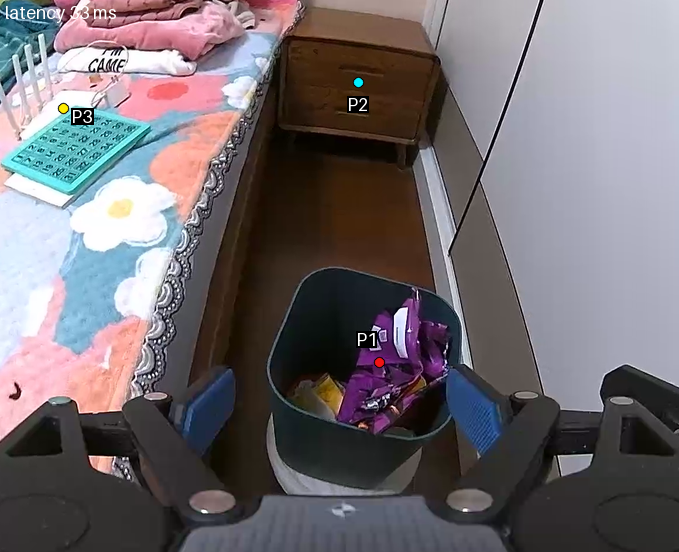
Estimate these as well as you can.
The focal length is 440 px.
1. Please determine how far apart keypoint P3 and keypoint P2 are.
87.6 centimetres.
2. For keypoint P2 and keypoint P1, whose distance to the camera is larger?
Keypoint P2.
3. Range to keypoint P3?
71.6 centimetres.
